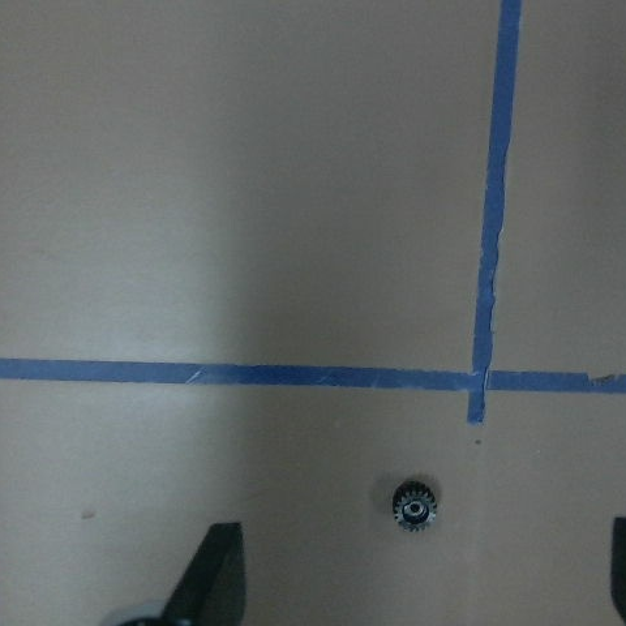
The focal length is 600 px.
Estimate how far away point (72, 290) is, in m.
0.28
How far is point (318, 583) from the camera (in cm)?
30.4
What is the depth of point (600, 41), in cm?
27.2
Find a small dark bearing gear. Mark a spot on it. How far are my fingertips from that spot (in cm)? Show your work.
Where the fingertips would meet: pixel (423, 531), depth ≈ 16.0 cm
Small dark bearing gear: pixel (415, 502), depth ≈ 29.8 cm
Ahead = object depth - fingertip depth = 29.8 - 16.0 = 13.8 cm
Right of the fingertips ≈ 0.6 cm
Down from the fingertips ≈ 3.6 cm
Straight-line distance = √(ahead² + right² + down²) = √(13.8² + 0.6² + 3.6²) = 14.3 cm
